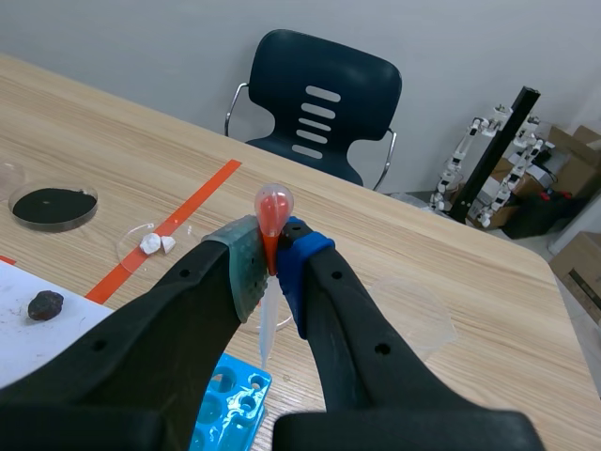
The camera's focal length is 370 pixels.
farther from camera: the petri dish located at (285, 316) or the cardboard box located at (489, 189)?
The cardboard box.
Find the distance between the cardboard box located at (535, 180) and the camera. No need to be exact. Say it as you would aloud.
Seventy-four inches.
